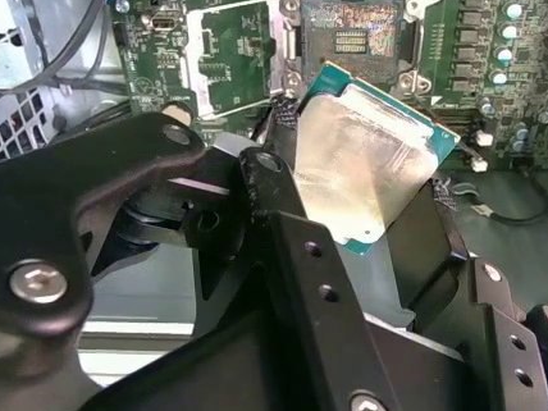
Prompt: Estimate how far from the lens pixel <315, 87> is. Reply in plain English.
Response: The camera is separated from pixel <315, 87> by 134 mm.

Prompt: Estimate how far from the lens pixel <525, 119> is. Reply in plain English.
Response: The camera is separated from pixel <525, 119> by 318 mm.

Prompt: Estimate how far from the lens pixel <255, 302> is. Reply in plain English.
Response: The camera is separated from pixel <255, 302> by 92 mm.

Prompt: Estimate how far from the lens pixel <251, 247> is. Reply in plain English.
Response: The camera is separated from pixel <251, 247> by 95 mm.

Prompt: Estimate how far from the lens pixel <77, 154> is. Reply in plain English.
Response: The camera is separated from pixel <77, 154> by 87 mm.

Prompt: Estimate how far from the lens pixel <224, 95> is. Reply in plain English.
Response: The camera is separated from pixel <224, 95> by 331 mm.

